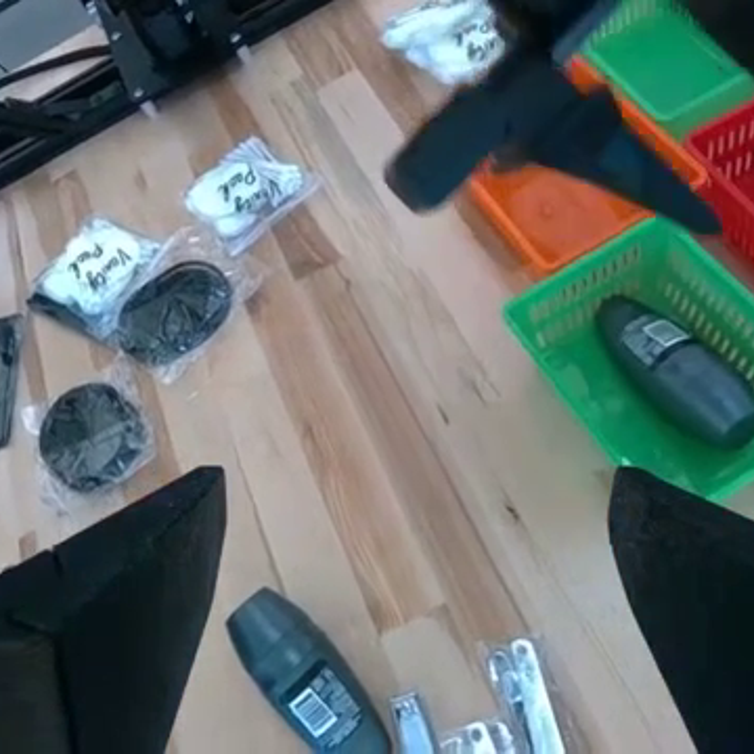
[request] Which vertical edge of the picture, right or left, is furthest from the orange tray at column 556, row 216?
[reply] Left.
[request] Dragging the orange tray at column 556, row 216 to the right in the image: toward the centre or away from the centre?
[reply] Away from the centre.
